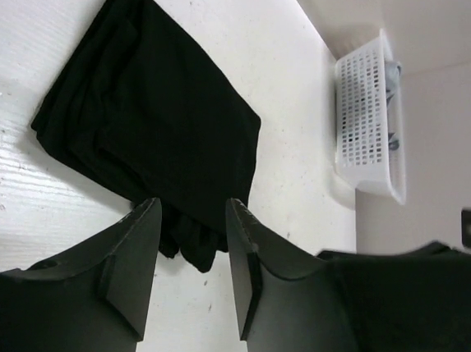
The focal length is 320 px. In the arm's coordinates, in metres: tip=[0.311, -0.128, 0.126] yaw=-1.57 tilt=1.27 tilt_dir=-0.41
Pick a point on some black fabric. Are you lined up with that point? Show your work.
Black fabric: pixel (140, 114)
Where the gripper would land if it went straight down: (67, 213)
Gap right in the image ≈ 0.040 m
Gap up in the image ≈ 0.078 m
Image right, in the arm's axes = (cos(yaw), sin(yaw)) = (cos(-1.57), sin(-1.57)) = (0.001, -1.000)
Image up, in the arm's axes = (-sin(yaw), cos(yaw)) = (1.000, 0.001)
Move = gap right × image right + gap up × image up = 0.040 × (0.001, -1.000) + 0.078 × (1.000, 0.001) = (0.078, -0.040) m
Target = tip + move = (0.311, -0.128) + (0.078, -0.040) = (0.389, -0.168) m
Distance to move = √(0.078² + (-0.040)²) = 0.088 m
Lined up (within 0.02 m)? 0.088 ≥ 0.02, so no
